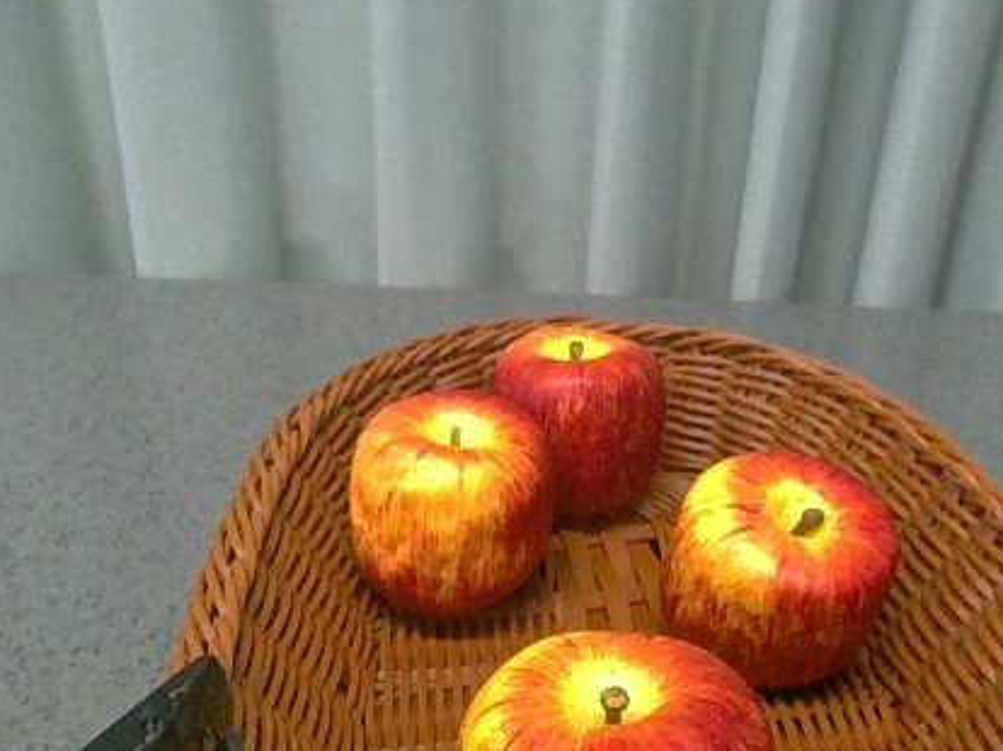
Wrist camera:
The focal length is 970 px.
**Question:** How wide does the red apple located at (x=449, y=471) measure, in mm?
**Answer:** about 64 mm

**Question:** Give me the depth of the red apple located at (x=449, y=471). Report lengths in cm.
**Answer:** about 29.4 cm

